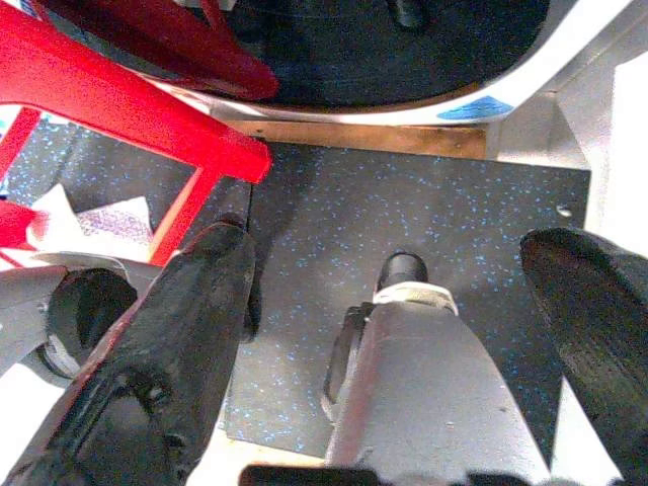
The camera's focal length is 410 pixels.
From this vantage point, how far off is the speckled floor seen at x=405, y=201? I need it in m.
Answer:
0.621 metres
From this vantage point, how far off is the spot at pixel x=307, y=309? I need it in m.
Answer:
0.646 metres
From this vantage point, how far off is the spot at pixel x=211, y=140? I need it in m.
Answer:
0.528 metres
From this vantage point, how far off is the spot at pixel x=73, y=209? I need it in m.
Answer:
0.730 metres
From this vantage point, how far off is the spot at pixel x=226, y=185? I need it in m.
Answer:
0.676 metres
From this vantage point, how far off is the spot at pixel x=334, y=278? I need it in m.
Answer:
0.638 metres
